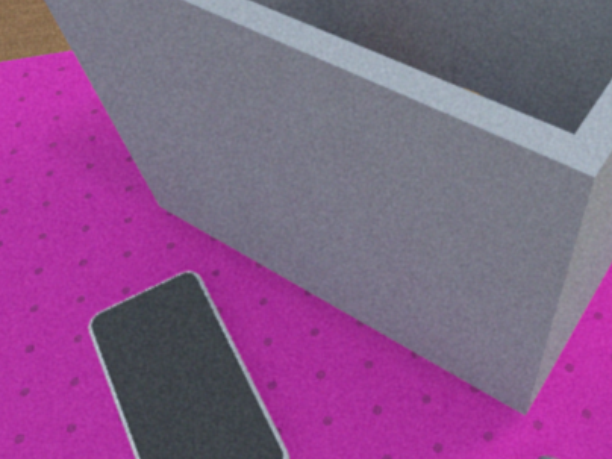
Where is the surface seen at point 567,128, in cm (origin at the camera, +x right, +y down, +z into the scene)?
(18.3, -7.1, 45.8)

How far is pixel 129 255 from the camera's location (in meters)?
0.503

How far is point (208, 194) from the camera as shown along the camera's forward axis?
445 millimetres

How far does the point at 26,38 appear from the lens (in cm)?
213.6

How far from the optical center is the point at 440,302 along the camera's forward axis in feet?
1.143

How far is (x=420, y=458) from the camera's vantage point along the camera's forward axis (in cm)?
38.4

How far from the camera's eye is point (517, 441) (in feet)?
1.242

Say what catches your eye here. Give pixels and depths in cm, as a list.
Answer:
- phone [187, 402]: 42.1 cm

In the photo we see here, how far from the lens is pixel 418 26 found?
48.4cm

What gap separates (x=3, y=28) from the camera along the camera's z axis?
218.0cm

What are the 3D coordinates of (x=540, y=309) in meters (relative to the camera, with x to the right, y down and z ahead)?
(0.104, 0.036, 0.291)
